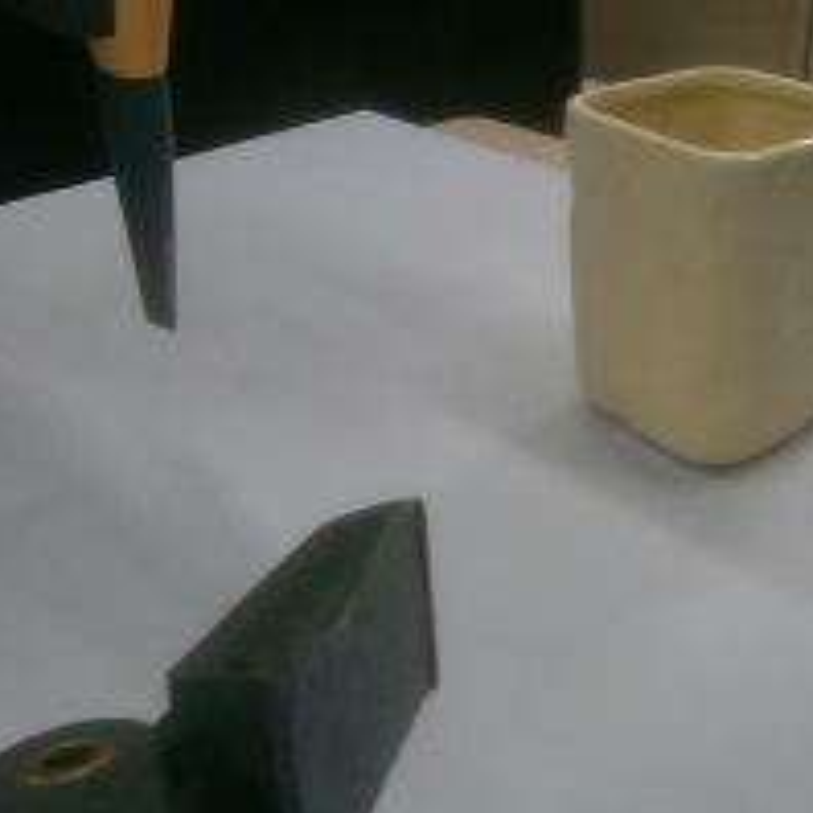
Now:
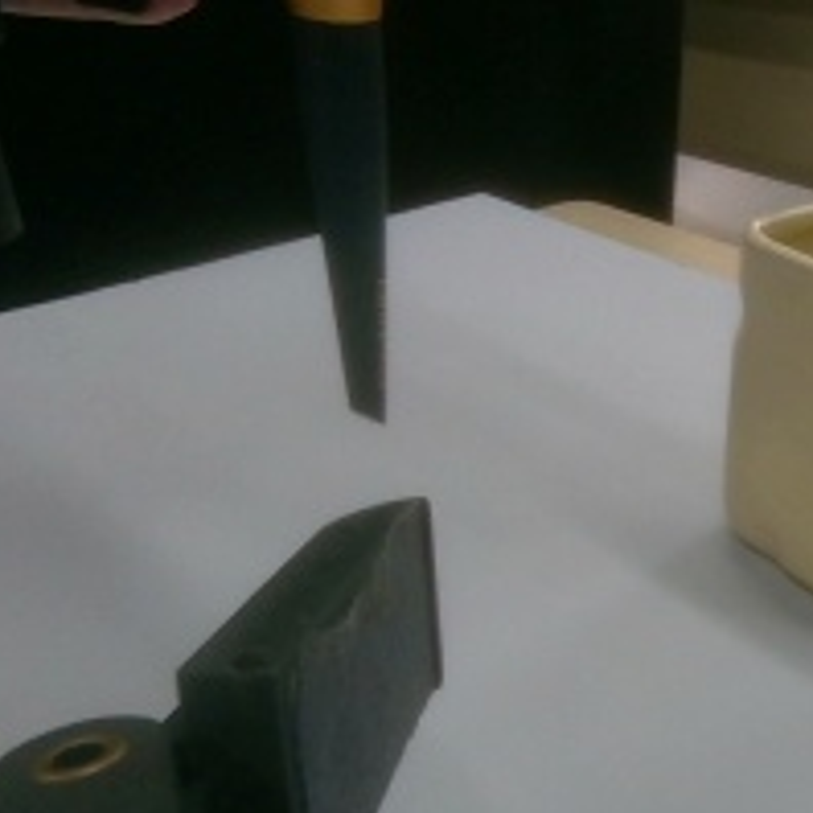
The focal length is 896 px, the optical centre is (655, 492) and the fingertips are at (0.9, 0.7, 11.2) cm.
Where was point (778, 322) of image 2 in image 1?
[597, 187]
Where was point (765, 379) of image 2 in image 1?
[595, 245]
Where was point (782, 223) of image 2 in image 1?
[607, 96]
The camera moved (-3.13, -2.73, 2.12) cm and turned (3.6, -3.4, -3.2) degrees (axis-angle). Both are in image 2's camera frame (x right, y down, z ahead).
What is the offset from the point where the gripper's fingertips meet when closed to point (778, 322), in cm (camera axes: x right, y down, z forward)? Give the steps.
Match in image 1: (597, 187)
Lens distortion: small
Corrected for the turn = (597, 187) rotated by (-3.6, 3.4, 3.2) degrees = (666, 248)
Disparity in x = 666 − 778 = -112 px
Pixels from centre = 666 − 655 = 11 px
Depth = (focal length × move right − pixels from centre × move ahead) ÷ disparity = (896 × (-3.13) − 11 × 2.12) ÷ (-112) = (-2804.48 − 23.32) ÷ (-112) = -2827.8 ÷ (-112) = 25.2 cm
Right of the camera = (x − centre x) × depth ÷ focal length = (778 − 655) × 25.2 ÷ 896 = 3.5 cm
Down from the camera = (y − centre y) × depth ÷ focal length = (322 − 492) × 25.2 ÷ 896 = -4.8 cm
From the fingertips = (right, down, depth) − fingertips = (3.5, -4.8, 25.2) − (0.9, 0.7, 11.2) = (2.6, -5.5, 14.0) cm
Between the fingers? no
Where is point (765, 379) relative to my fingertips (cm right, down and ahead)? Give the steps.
Match in image 1: (595, 245)
Lens distortion: small
Corrected for the turn = (595, 245) rotated by (-3.6, 3.4, 3.2) degrees = (661, 304)
Disparity in x = 661 − 765 = -104 px
Pixels from centre = 661 − 655 = 6 px
Depth = (focal length × move right − pixels from centre × move ahead) ÷ disparity = (896 × (-3.13) − 6 × 2.12) ÷ (-104) = (-2804.48 − 12.72) ÷ (-104) = -2817.2 ÷ (-104) = 27.1 cm
Right of the camera = (x − centre x) × depth ÷ focal length = (765 − 655) × 27.1 ÷ 896 = 3.3 cm
Down from the camera = (y − centre y) × depth ÷ focal length = (379 − 492) × 27.1 ÷ 896 = -3.4 cm
From the fingertips = (right, down, depth) − fingertips = (3.3, -3.4, 27.1) − (0.9, 0.7, 11.2) = (2.4, -4.1, 15.9) cm
Between the fingers? no
